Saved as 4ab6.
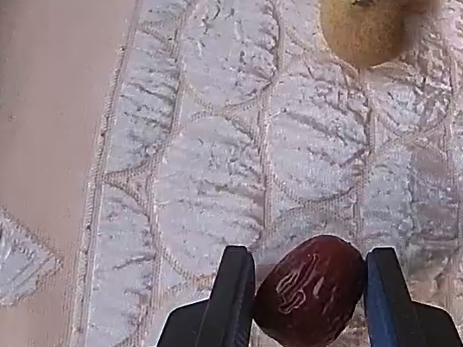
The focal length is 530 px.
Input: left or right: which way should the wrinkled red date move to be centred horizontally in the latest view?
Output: left
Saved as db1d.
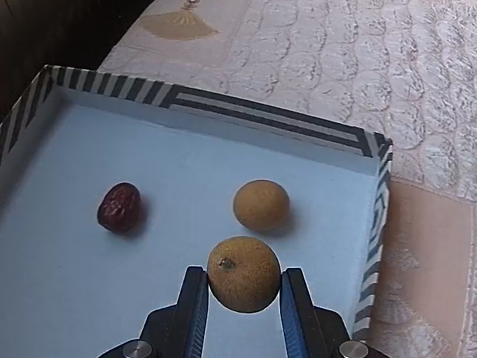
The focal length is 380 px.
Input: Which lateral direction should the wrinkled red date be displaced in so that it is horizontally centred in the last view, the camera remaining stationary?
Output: right
